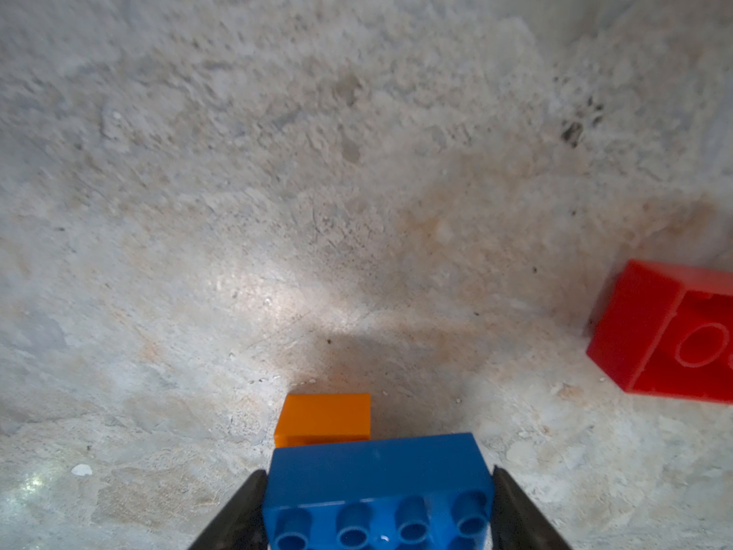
Operator: Tracing a straight line with your finger from the joined lego block at <704, 334> toward the orange block at <319, 419>, do you move left or right?
Robot: Left
Operator: If this photo were mirrored left-to-right, would the joined lego block at <704, 334> then appear to the left of the orange block at <319, 419>?
Robot: Yes
